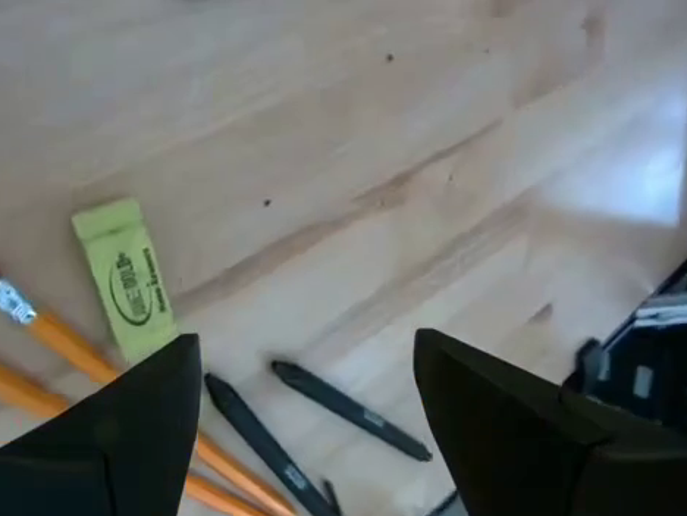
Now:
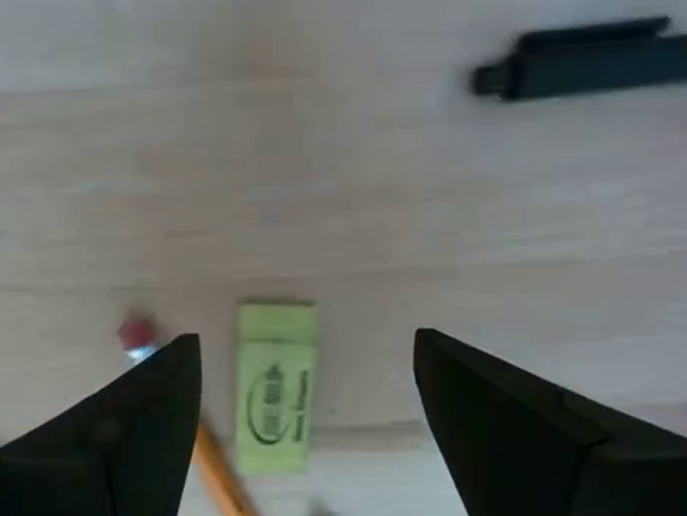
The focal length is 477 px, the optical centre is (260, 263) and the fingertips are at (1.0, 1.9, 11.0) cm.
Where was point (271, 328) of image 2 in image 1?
[104, 225]
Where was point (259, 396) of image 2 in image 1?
[118, 284]
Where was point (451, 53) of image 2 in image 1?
out of view
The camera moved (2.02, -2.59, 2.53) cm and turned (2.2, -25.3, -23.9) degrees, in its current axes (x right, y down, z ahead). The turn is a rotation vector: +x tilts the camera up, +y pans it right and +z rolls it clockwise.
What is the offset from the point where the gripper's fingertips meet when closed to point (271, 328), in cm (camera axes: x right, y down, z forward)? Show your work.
Same point in image 1: (104, 225)
Lens distortion: small
Without the rotation = (104, 225) rotated by (-2.2, 25.3, 23.9) degrees = (338, 229)
Parallax in y = 229 - 328 = -99 px
Pixels from centre = 229 - 263 = -34 px
Depth = (focal length * move down - pixels from centre * move ahead) / parallax = (477 * (-2.59) - (-34) * 2.53) / (-99) = (-1235.43 - (-86.02)) / (-99) = -1149.41 / (-99) = 11.6 cm
Right of the camera = (x - centre x) * depth / focal length = (271 - 260) * 11.6 / 477 = 0.3 cm
Down from the camera = (y - centre y) * depth / focal length = (328 - 263) * 11.6 / 477 = 1.6 cm
From the fingertips = (right, down, depth) - fingertips = (0.3, 1.6, 11.6) - (1.0, 1.9, 11.0) = (-0.7, -0.3, 0.6) cm
Is that point where the fingertips would close? maybe
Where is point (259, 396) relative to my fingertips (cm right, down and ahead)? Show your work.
Same point in image 1: (118, 284)
Lens distortion: small
Without the rotation = (118, 284) rotated by (-2.2, 25.3, 23.9) degrees = (327, 287)
Parallax in y = 287 - 396 = -109 px
Pixels from centre = 287 - 263 = 24 px
Depth = (focal length * move down - pixels from centre * move ahead) / parallax = (477 * (-2.59) - 24 * 2.53) / (-109) = (-1235.43 - 60.72) / (-109) = -1296.15 / (-109) = 11.9 cm
Right of the camera = (x - centre x) * depth / focal length = (259 - 260) * 11.9 / 477 = 0.0 cm
Down from the camera = (y - centre y) * depth / focal length = (396 - 263) * 11.9 / 477 = 3.3 cm
From the fingertips = (right, down, depth) - fingertips = (0.0, 3.3, 11.9) - (1.0, 1.9, 11.0) = (-1.0, 1.4, 0.9) cm
Is that point where the fingertips would close? maybe
